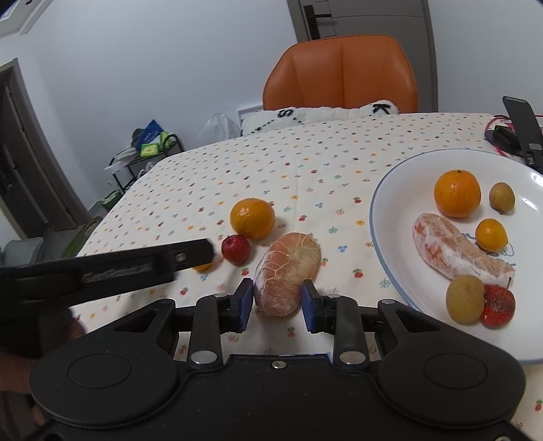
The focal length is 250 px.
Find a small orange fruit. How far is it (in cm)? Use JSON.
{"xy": [457, 190], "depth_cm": 16.0}
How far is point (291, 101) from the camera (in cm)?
71.4
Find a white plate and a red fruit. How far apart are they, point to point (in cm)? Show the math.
White plate: at (404, 195), depth ≈ 18.5 cm
Red fruit: at (236, 248), depth ≈ 19.9 cm
Gap in the image plane ≈ 14.0 cm
Depth gap = 19.9 - 18.5 = 1.4 cm
Straight-line distance = sqrt(gap in the image plane^2 + depth gap^2) = sqrt(14.0^2 + 1.4^2) = 14.1 cm
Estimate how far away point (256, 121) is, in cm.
71.6
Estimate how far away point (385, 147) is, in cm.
30.4
